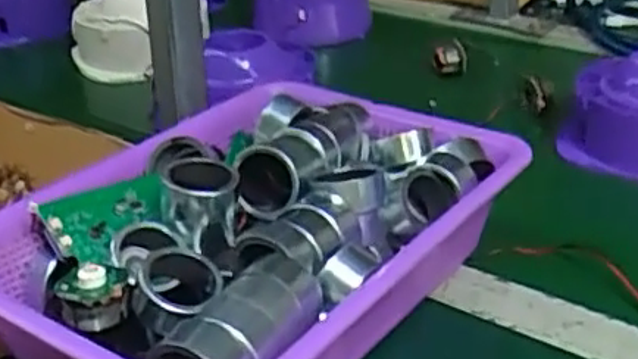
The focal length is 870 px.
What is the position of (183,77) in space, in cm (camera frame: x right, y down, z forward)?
(-8.4, -6.3, 54.1)

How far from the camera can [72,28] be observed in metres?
0.797

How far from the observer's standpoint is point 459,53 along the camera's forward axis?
2.486ft

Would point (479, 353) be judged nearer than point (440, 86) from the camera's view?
Yes

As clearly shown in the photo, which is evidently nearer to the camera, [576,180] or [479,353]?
[479,353]

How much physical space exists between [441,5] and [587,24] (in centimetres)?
15.2

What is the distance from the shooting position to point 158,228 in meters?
0.428

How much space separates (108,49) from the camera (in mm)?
767

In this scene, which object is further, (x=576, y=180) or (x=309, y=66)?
(x=309, y=66)

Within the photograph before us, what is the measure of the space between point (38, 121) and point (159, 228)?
0.180 m

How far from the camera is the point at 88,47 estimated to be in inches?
30.96

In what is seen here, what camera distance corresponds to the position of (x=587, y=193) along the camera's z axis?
620 millimetres

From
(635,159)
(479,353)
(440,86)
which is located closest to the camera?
(479,353)

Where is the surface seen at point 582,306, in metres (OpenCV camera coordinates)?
(0.146, 0.070, 0.476)

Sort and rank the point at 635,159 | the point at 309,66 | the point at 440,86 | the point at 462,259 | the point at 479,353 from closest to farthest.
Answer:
the point at 479,353
the point at 462,259
the point at 635,159
the point at 309,66
the point at 440,86

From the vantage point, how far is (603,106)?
0.631 meters

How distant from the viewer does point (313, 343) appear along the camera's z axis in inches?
13.98

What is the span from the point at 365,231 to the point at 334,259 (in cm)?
4.8

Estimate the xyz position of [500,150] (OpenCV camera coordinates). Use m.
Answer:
(0.105, -0.016, 0.497)

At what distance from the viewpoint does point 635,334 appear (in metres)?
0.453

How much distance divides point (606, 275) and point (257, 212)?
0.202 meters

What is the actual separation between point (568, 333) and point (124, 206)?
0.796 feet

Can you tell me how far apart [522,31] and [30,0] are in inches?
18.75
